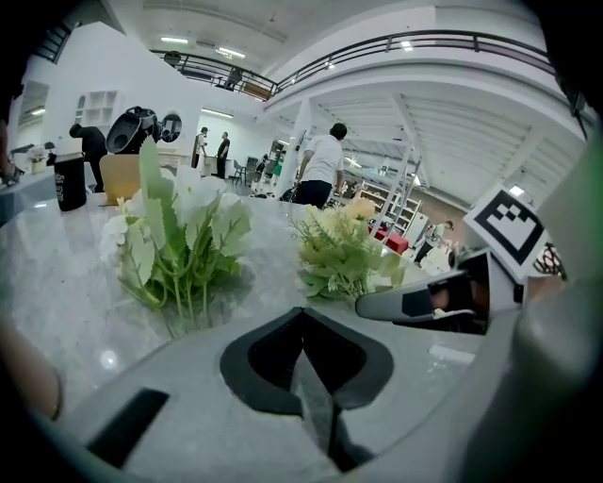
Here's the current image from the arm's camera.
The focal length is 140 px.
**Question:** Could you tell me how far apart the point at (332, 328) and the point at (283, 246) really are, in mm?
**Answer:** ~209 mm

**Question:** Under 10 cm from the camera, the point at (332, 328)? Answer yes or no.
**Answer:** Yes.

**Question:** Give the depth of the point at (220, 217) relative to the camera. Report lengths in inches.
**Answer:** I'd say 4.3 in.

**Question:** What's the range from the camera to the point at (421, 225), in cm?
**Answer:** Maybe 442.0 cm.

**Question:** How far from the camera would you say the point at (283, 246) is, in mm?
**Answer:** Close to 270 mm.

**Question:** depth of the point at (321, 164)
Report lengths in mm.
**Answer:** I'd say 1336 mm.

